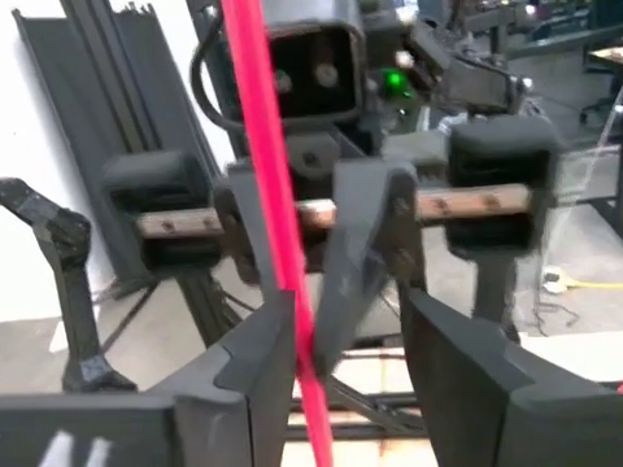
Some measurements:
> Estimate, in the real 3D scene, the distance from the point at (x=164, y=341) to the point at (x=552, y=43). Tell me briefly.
The real-world distance between the point at (x=164, y=341) and the point at (x=552, y=43) is approximately 3631 millimeters.
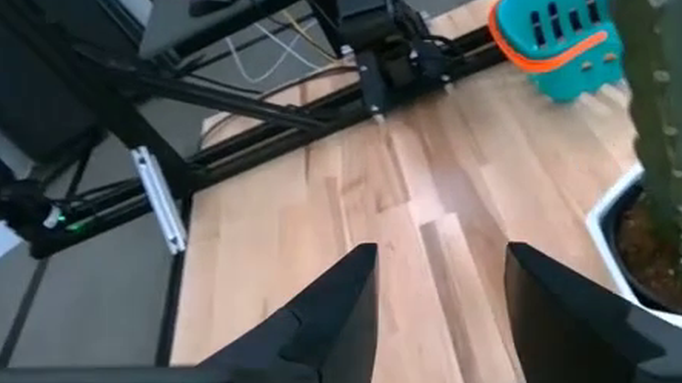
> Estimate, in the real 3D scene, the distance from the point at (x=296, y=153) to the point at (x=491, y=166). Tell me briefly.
The real-world distance between the point at (x=296, y=153) and the point at (x=491, y=166) is approximately 301 millimeters.
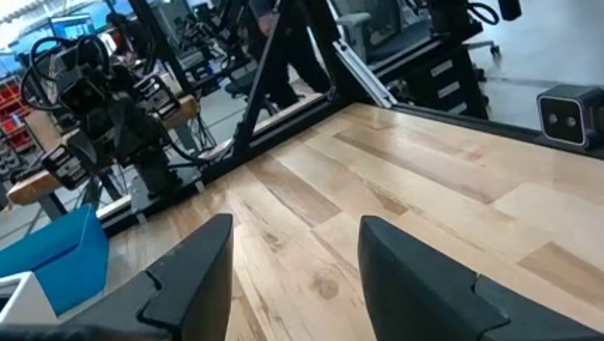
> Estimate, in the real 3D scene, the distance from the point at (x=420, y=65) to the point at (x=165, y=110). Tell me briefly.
The real-world distance between the point at (x=420, y=65) and the point at (x=165, y=110) is approximately 483 millimeters.
